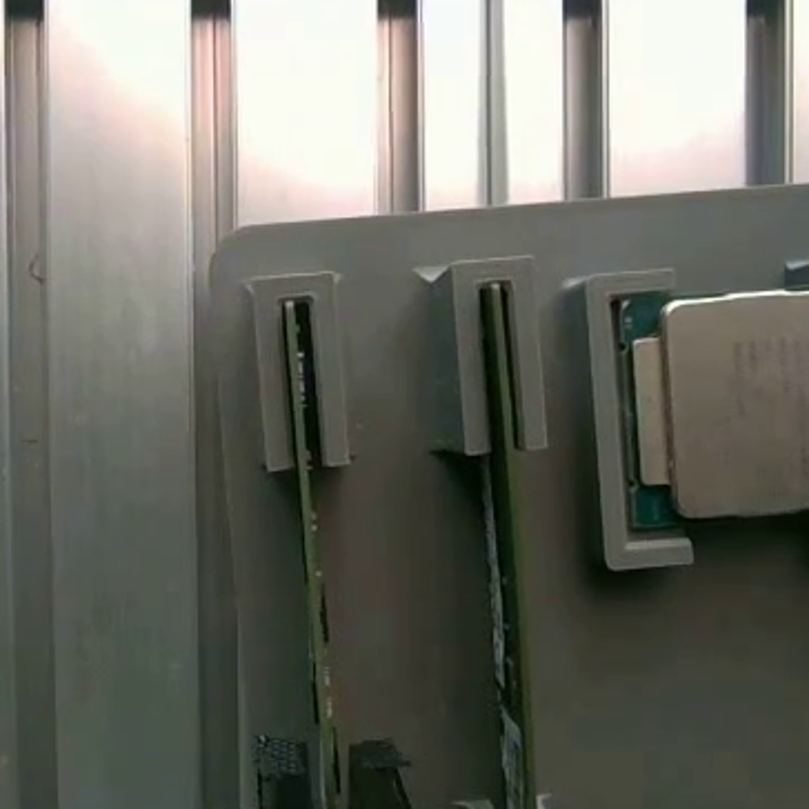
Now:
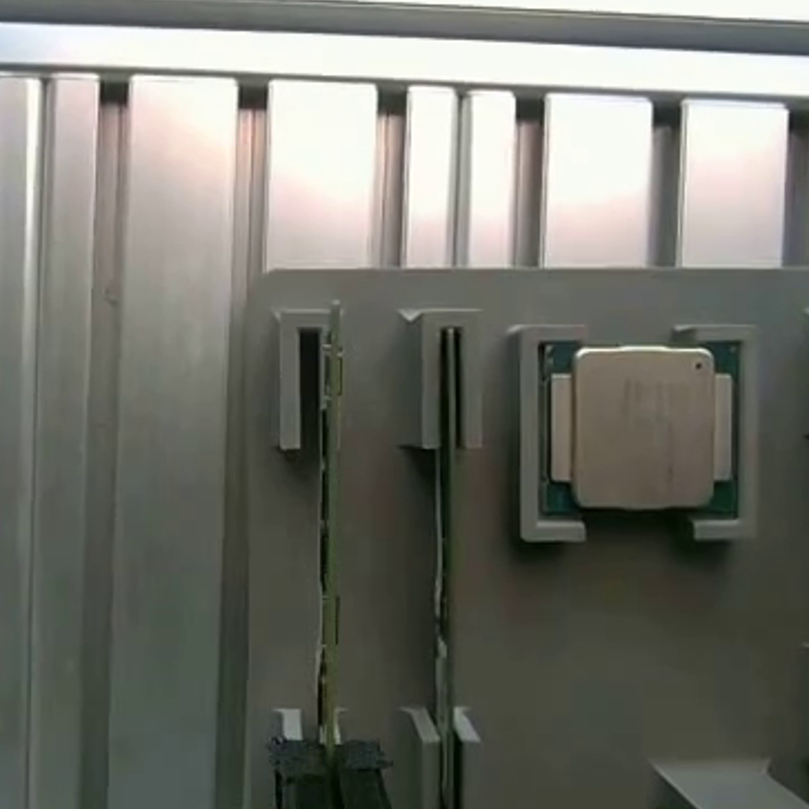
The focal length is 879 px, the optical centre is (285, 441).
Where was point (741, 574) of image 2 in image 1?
out of view
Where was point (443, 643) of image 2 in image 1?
[511, 720]
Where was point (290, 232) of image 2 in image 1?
[268, 170]
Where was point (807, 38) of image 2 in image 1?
out of view
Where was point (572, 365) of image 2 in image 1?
[659, 325]
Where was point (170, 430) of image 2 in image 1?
[120, 442]
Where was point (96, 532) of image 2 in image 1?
[29, 584]
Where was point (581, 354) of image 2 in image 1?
[671, 309]
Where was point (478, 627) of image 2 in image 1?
[548, 688]
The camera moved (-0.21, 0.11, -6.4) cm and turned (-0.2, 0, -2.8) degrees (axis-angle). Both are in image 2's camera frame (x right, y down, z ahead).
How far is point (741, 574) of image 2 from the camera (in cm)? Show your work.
Same point in image 1: out of view, so can't triangulate
Depth ≈ 24.8 cm
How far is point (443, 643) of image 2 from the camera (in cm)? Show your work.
Same point in image 1: (511, 720)
Lens distortion: small
Corrected for the turn = (511, 720) rotated by (0.2, 0, 2.8) degrees = (497, 727)
Disparity in y = 727 − 643 = 84 px
Pixels from centre = 727 − 441 = 286 px
Depth = (focal length × move down − pixels from centre × move ahead) / disparity = (879 × 0.11 − 286 × (-6.4)) / 84 = (96.69 − (-1830.4)) / 84 = 1927.09 / 84 = 22.9 cm
